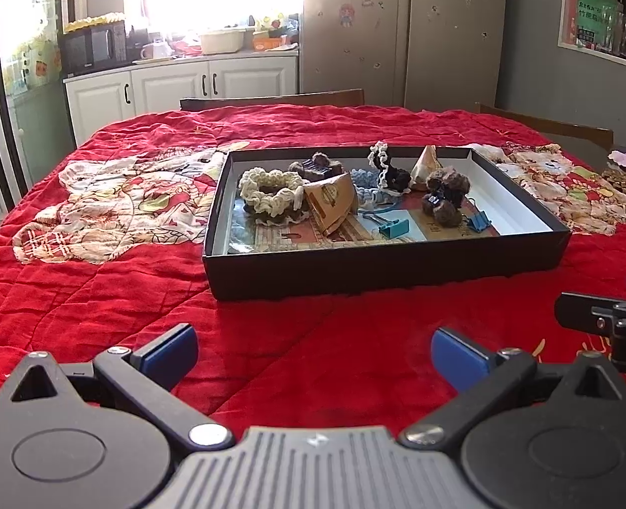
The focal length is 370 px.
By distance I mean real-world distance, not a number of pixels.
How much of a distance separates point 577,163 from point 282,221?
55.9 cm

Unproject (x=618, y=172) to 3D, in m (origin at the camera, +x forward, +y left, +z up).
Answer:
(0.571, -0.644, 0.166)

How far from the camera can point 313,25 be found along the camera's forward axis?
131.3 centimetres

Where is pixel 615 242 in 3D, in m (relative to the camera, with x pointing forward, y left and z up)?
(0.343, -0.371, 0.010)

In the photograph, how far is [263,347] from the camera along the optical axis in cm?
24.1

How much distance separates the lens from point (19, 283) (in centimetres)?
27.7

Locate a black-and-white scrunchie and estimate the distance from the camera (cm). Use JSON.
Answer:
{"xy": [383, 161], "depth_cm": 36.1}

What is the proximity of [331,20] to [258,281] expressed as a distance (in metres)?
1.429

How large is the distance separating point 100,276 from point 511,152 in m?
0.629

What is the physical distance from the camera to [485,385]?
7.7cm

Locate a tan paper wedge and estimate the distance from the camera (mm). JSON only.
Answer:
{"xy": [333, 201], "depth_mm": 330}

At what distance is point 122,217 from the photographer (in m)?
0.378

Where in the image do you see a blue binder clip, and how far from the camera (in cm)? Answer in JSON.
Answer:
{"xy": [480, 222], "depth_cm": 35.1}

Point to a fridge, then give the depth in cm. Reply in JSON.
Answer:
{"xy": [403, 12], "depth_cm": 128.2}

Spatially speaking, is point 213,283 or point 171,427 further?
point 213,283

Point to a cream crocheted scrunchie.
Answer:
[272,189]

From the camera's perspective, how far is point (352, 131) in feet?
2.006

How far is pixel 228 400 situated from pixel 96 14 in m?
2.611

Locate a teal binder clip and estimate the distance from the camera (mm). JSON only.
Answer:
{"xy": [395, 227], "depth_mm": 336}

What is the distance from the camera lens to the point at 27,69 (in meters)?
1.451

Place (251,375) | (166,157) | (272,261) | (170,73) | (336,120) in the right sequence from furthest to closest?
(170,73), (336,120), (166,157), (272,261), (251,375)

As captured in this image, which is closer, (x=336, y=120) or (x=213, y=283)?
(x=213, y=283)

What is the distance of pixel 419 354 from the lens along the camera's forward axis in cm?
23.2
